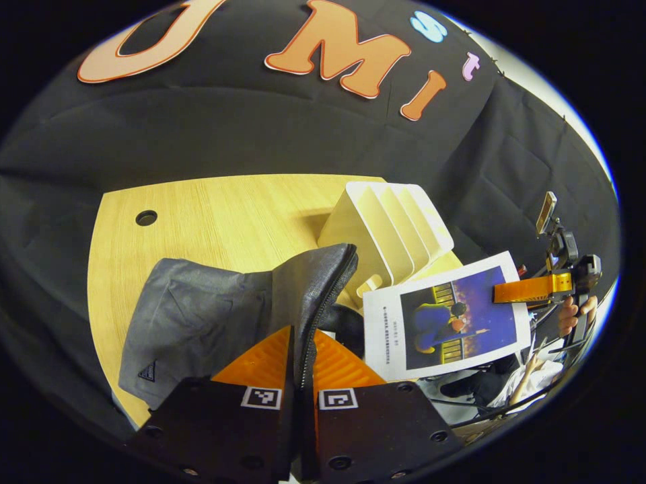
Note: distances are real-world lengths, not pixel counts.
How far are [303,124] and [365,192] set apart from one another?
0.293 meters

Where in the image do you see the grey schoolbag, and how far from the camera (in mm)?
(198,322), 283 mm

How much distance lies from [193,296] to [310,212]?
426 millimetres

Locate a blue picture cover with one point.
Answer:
[449, 316]

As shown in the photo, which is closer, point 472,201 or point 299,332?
point 299,332

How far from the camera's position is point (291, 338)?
0.373 ft

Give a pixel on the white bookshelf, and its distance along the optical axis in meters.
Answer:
(392, 225), 0.455 meters

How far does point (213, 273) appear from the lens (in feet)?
1.158

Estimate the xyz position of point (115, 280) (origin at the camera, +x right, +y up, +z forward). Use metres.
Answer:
(-0.407, -0.086, 0.271)

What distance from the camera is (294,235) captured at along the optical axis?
1.791 feet

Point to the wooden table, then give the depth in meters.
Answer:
(231, 208), 0.524 meters

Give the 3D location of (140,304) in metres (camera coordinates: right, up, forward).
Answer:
(-0.294, -0.116, 0.243)

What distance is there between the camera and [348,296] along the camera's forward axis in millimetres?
481

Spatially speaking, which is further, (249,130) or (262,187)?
(262,187)

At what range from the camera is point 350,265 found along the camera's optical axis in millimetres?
142

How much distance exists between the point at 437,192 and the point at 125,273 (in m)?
1.583

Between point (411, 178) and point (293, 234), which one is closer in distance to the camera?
point (293, 234)

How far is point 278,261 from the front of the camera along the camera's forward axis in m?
0.471

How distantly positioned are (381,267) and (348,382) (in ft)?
1.067

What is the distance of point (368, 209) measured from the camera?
0.499 metres

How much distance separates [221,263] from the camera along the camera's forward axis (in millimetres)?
410
